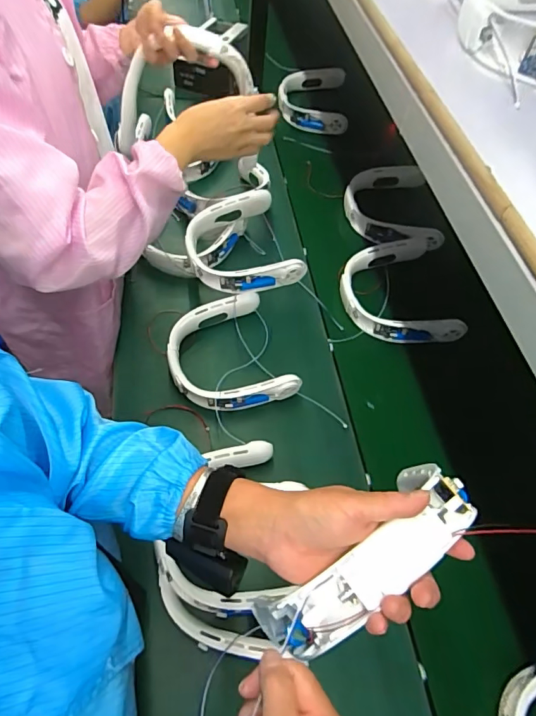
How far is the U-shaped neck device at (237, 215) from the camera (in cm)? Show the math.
Endpoints: (217, 202), (262, 291)
Real size ≈ 20.3 cm
Apparent size = √((262 − 217)² + (291 − 202)²) = 100 px
Focal length ≈ 450 px
Depth = focal length × real size ÷ apparent size = 450 × 20.3 ÷ 100 = 91.3 cm
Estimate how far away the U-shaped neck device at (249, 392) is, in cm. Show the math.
Endpoints: (202, 304), (253, 407)
Real size ≈ 21.4 cm
Apparent size = √((253 − 202)² + (407 − 304)²) = 115 px
Depth = focal length × real size ÷ apparent size = 450 × 21.4 ÷ 115 = 83.7 cm
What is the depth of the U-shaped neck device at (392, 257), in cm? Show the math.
Endpoints: (352, 321), (463, 321)
Real size ≈ 22.9 cm
Apparent size = 463 − 352 = 111 px
Depth = focal length × real size ÷ apparent size = 450 × 22.9 ÷ 111 = 92.8 cm
